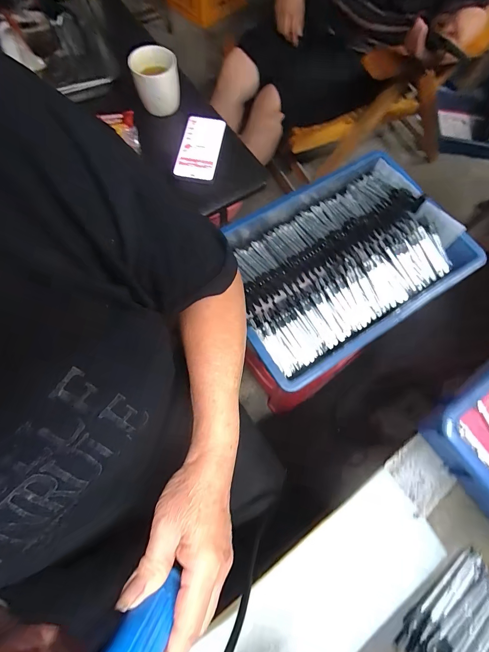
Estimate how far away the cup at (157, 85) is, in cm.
59.9
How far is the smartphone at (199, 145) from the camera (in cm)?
60.4
